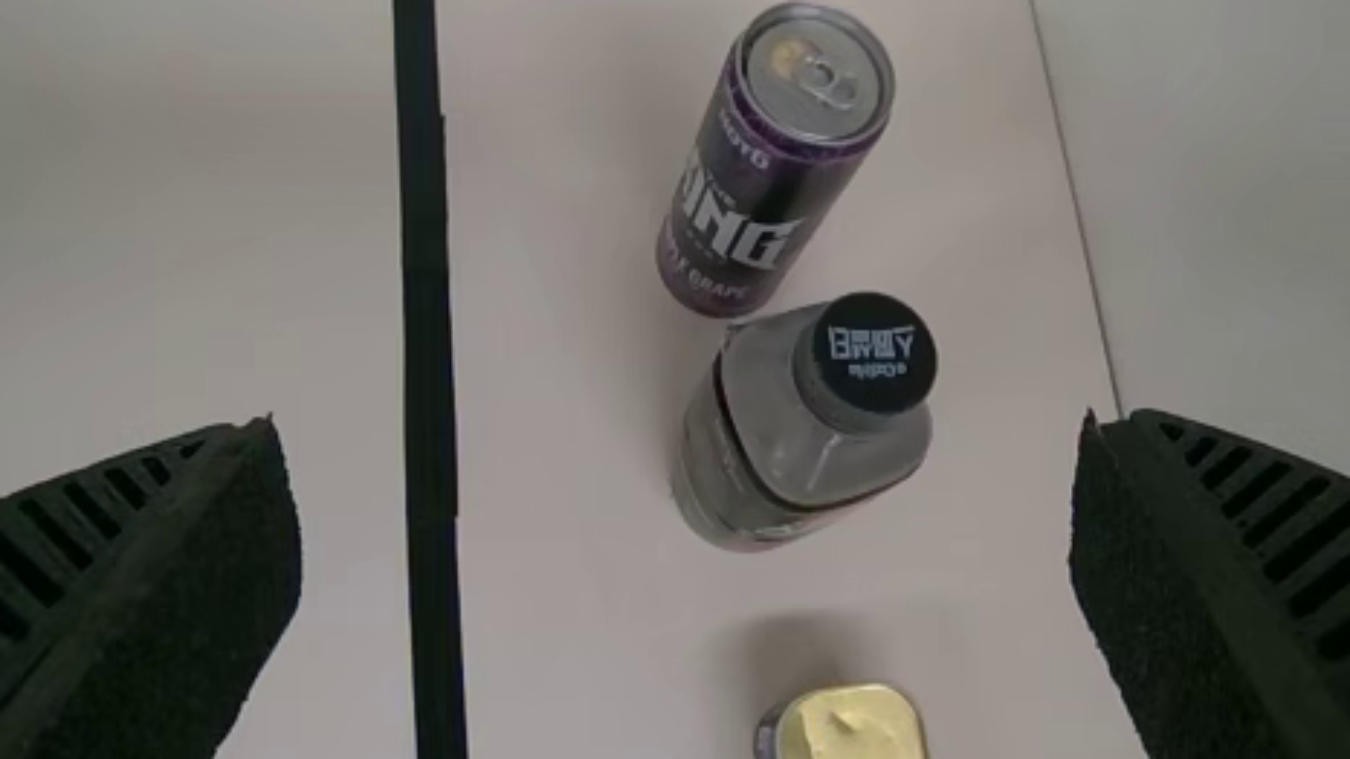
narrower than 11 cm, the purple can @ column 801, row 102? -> yes
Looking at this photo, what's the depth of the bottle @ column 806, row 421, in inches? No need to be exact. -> 13 in
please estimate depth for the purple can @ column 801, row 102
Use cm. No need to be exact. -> 37 cm
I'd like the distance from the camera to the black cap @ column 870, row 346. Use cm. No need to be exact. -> 33 cm
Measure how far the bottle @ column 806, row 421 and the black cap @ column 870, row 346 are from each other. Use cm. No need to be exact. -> 3 cm
